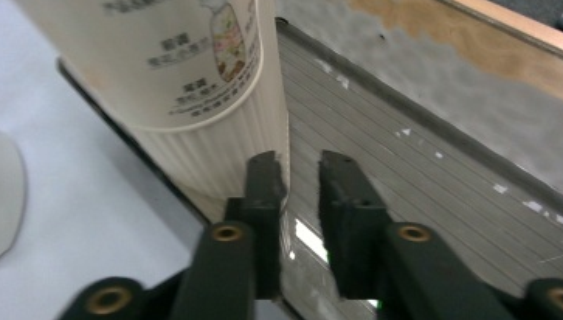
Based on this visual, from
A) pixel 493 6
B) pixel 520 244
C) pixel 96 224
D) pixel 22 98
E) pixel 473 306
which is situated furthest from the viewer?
pixel 22 98

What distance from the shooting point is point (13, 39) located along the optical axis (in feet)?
0.935

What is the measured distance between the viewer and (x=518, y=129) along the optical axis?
18.3 cm

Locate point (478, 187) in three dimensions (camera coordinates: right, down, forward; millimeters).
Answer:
(113, 16, 197)

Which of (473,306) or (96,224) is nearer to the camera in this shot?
(473,306)

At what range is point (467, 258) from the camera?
0.590ft

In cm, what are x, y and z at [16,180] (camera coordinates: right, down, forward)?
(-17.2, 1.4, 20.9)

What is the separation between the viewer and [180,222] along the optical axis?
0.199 m

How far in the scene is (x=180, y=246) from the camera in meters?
0.193

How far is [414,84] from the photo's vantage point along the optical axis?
8.45 inches

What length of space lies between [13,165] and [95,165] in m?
0.051

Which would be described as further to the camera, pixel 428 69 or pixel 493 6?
pixel 428 69

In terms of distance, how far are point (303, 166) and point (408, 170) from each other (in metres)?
0.063

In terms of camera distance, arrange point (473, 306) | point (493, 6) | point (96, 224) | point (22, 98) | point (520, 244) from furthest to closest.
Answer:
point (22, 98) → point (96, 224) → point (520, 244) → point (493, 6) → point (473, 306)

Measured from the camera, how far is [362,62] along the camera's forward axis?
0.775 ft

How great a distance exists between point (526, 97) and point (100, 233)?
244mm

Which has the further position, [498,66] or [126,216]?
[126,216]

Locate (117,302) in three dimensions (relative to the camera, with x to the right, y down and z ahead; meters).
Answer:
(-0.028, 0.024, 0.055)

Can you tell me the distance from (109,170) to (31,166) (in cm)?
5.9

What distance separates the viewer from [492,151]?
205 millimetres

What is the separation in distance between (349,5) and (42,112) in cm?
23.3

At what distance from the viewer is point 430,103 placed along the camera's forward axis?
0.216 m

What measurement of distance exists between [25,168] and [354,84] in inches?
9.27
